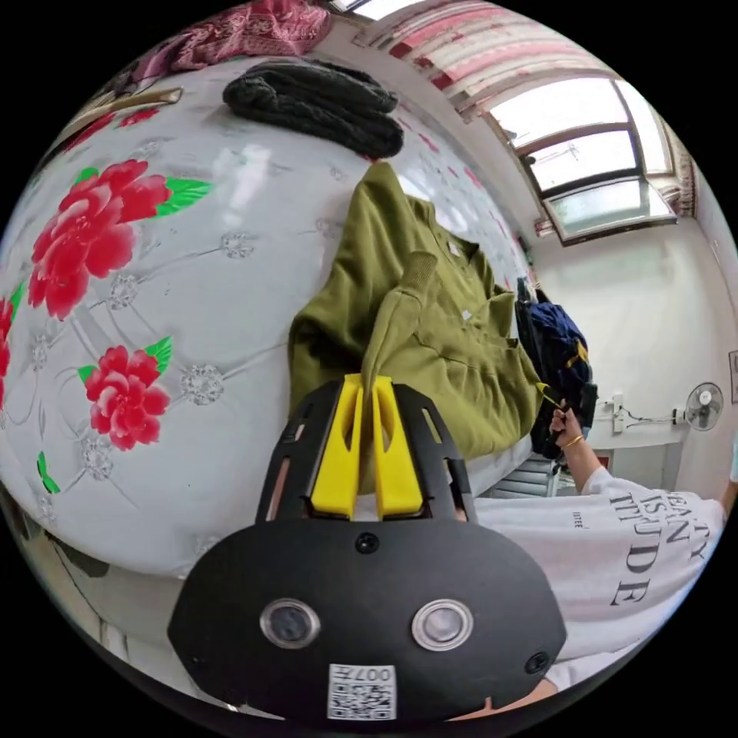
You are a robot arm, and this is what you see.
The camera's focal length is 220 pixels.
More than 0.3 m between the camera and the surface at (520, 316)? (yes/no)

yes

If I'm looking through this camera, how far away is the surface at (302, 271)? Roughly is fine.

0.20 m

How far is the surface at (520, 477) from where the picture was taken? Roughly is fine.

1.65 m

